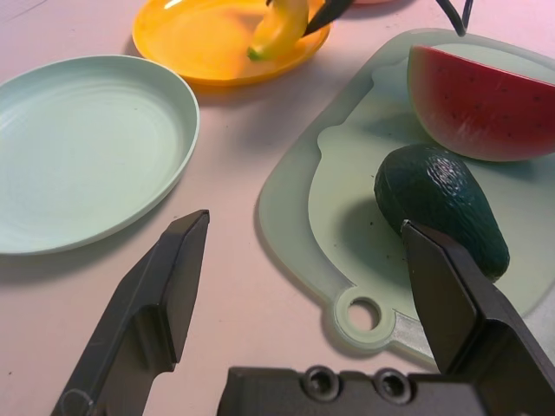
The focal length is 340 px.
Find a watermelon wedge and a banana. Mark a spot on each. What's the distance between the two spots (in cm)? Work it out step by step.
Watermelon wedge: at (488, 113), depth ≈ 21.3 cm
Banana: at (282, 26), depth ≈ 29.0 cm
Difference across the image ≈ 16.0 cm
Depth difference = 29.0 - 21.3 = 7.7 cm
Straight-line distance = sqrt(difference across the image^2 + depth difference^2) = sqrt(16.0^2 + 7.7^2) = 17.8 cm
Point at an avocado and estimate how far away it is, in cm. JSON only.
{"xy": [425, 185], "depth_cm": 16.8}
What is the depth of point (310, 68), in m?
0.31
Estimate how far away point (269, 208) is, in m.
0.23
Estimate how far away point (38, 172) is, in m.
0.24
